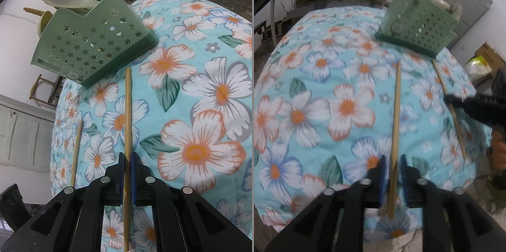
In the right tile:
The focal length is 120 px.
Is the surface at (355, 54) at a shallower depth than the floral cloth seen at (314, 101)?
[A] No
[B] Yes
[A]
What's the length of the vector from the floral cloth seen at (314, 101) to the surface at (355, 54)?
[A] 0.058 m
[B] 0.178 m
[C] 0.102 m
[C]
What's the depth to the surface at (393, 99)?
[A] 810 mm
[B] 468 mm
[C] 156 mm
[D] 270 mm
[C]
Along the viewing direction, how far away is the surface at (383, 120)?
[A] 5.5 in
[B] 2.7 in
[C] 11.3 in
[A]
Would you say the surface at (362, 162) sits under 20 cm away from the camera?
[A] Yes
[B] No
[A]
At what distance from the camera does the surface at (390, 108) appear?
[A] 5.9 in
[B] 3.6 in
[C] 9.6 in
[A]
